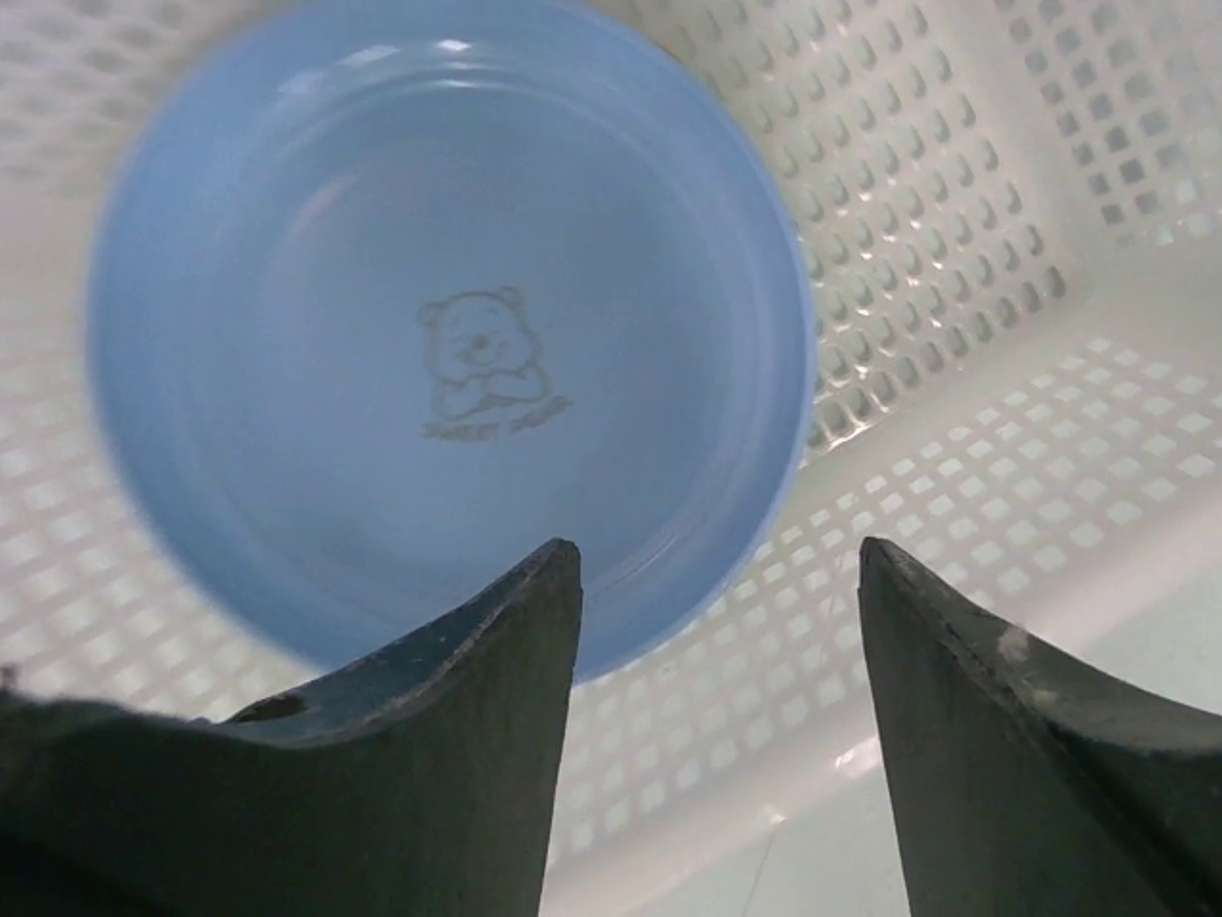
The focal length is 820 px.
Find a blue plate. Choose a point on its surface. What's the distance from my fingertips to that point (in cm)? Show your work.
Where the fingertips would meet: pixel (720, 556), depth ≈ 14.9 cm
Blue plate: pixel (449, 348), depth ≈ 25.1 cm
Ahead = object depth - fingertip depth = 25.1 - 14.9 = 10.2 cm
Right of the fingertips ≈ -8.3 cm
Down from the fingertips ≈ -5.2 cm
Straight-line distance = sqrt(ahead^2 + right^2 + down^2) = sqrt(10.2^2 + (-8.3)^2 + (-5.2)^2) = 14.1 cm
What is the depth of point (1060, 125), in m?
0.253
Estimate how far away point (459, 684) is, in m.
0.081
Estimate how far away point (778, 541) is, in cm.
27.0
